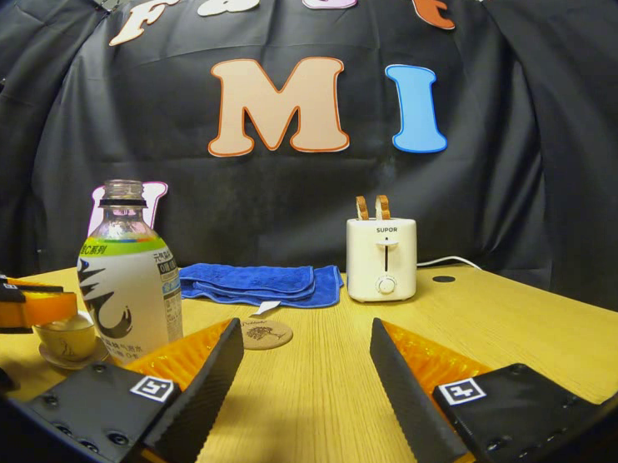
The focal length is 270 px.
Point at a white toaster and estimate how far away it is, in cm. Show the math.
Location: (382, 259)
Edges: (346, 260), (416, 260)
Size in the image = 416 − 346 = 70 px
Actual size ≈ 12.6 cm
Depth = focal length × actual size / size in the image = 270 × 12.6 / 70 = 48.6 cm
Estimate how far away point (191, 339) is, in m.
0.12
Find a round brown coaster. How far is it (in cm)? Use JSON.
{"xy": [266, 335], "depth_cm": 34.1}
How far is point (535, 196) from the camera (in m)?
0.68
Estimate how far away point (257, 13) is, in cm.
66.7
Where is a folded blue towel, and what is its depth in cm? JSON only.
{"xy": [256, 282], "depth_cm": 53.0}
